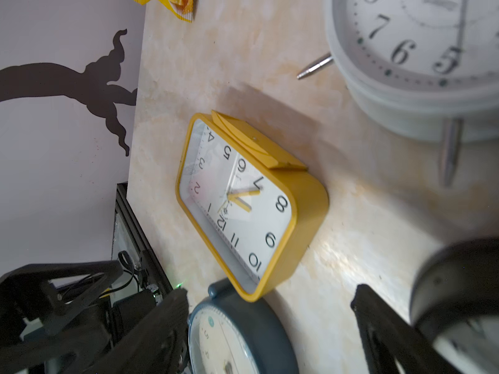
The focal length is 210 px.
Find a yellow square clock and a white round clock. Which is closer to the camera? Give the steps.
Yellow square clock: pixel (252, 199), depth ~ 16.6 cm
White round clock: pixel (477, 61), depth ~ 6.9 cm
Compare the depths: 6.9 < 16.6
Answer: white round clock
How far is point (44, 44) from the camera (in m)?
0.353
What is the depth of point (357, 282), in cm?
14.1
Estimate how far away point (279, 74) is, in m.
0.179
